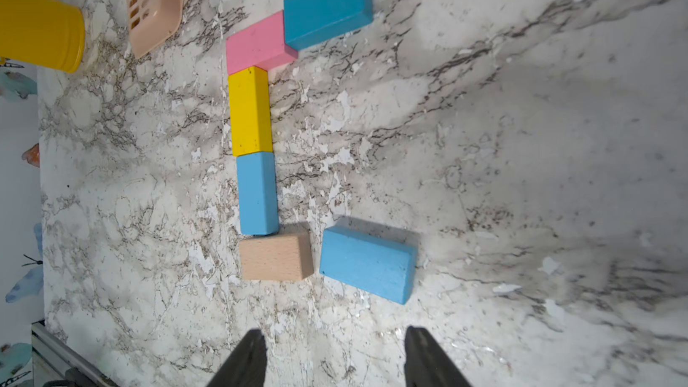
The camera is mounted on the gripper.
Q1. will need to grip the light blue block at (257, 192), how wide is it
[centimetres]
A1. approximately 3.0 cm

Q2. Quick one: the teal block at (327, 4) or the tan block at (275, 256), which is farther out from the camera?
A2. the tan block

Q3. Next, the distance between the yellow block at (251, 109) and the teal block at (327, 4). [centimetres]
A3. approximately 8.6 cm

